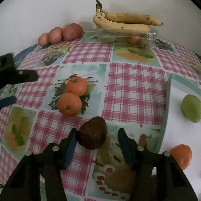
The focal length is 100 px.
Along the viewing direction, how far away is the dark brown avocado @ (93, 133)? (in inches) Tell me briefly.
Approximately 4.1 inches.
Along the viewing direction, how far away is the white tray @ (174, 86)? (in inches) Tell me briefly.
Approximately 5.8 inches.
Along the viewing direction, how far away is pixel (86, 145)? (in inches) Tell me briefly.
Approximately 4.1 inches.
